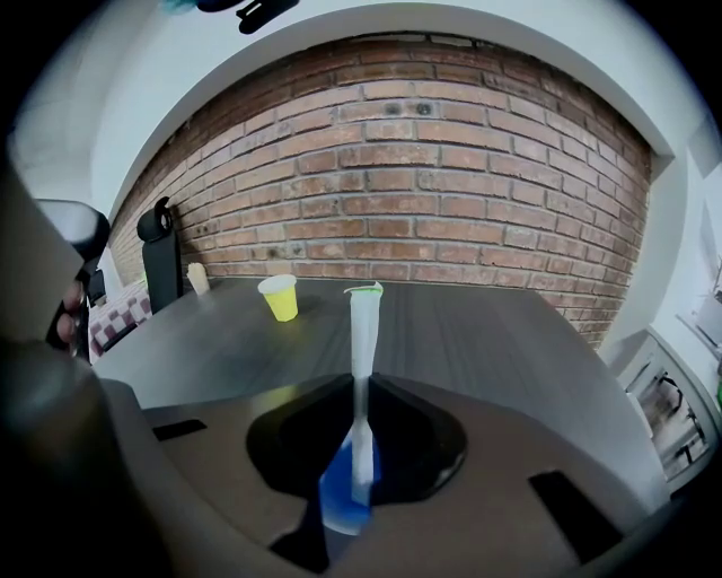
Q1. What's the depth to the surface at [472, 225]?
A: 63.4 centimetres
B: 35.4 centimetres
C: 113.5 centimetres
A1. B

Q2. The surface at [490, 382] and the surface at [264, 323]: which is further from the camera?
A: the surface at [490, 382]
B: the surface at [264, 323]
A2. B

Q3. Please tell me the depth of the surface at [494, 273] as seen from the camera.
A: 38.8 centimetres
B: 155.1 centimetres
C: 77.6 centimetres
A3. A

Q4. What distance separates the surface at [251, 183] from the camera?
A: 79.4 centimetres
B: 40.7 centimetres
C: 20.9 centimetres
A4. B

